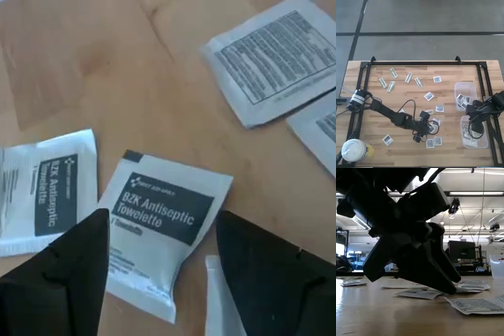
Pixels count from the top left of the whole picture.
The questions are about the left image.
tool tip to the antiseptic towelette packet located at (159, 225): 0.7 centimetres
